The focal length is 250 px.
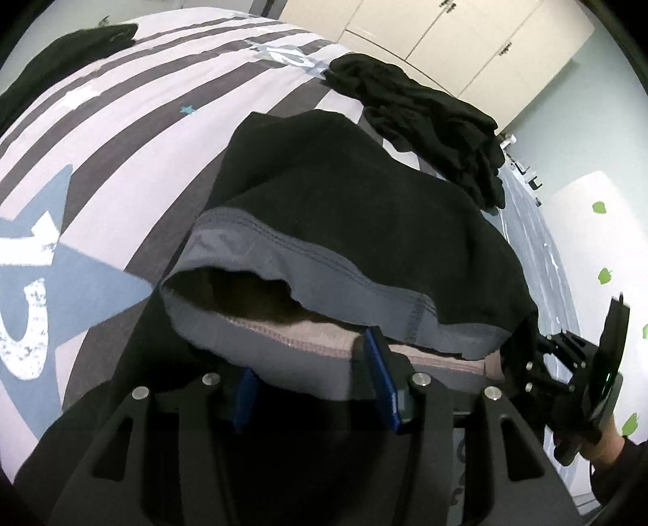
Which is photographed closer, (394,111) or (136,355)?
(136,355)

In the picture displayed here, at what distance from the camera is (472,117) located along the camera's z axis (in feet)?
0.943

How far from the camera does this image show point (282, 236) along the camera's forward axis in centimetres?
11.2

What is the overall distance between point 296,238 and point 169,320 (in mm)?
76

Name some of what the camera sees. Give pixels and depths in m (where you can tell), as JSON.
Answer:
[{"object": "grey waistband", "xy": [324, 263], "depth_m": 0.119}, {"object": "black garment", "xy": [364, 194]}, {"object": "striped bed", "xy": [121, 121]}]

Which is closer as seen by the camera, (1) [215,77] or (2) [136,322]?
(2) [136,322]

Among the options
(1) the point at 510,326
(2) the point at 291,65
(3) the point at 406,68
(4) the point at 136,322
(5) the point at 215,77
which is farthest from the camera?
(3) the point at 406,68

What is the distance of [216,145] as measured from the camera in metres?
0.177

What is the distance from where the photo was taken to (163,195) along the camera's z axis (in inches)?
5.49

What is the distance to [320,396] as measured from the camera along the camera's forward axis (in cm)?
11.0

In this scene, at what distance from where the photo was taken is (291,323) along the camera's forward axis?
0.123 meters

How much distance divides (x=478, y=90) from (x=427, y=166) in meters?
1.389

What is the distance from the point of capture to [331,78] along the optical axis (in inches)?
12.61

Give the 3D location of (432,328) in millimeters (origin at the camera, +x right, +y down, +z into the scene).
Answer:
(72, 41, 140)

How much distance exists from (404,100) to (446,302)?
12.41 inches

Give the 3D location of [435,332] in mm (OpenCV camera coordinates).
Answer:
(75, 44, 140)

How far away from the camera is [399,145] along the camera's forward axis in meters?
0.302

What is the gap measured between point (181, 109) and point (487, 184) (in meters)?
0.448
